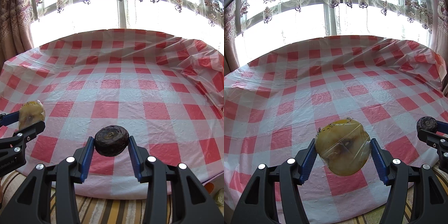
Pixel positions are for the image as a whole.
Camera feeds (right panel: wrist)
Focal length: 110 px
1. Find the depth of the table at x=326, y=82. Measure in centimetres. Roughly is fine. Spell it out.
thirty-eight centimetres
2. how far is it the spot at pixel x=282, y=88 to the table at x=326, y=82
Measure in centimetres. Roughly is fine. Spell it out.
eighteen centimetres
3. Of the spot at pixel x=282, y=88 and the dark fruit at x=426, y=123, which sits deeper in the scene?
the spot at pixel x=282, y=88
